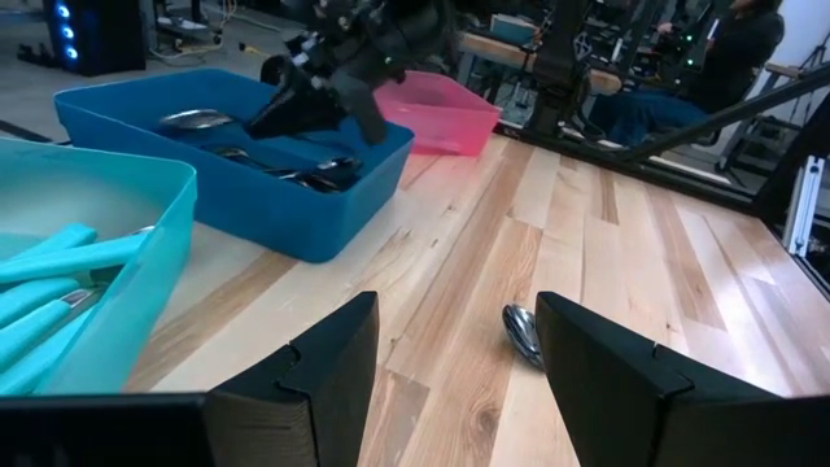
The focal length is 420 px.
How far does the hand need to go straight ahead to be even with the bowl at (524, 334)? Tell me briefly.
The bowl: 15.1 centimetres.

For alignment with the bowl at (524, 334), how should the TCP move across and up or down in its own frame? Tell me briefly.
It's 6.1 centimetres to the right and 10.5 centimetres down.

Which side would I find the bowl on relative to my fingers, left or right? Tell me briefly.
Right, no doubt.

